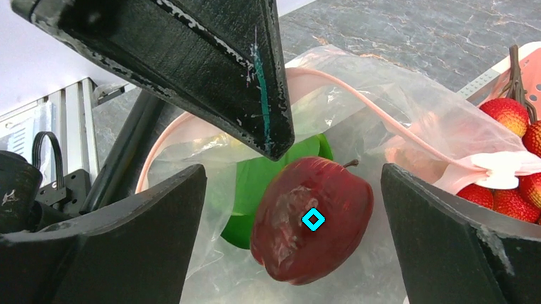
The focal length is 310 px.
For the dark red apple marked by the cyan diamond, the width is three inches.
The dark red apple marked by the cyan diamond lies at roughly seven inches from the camera.
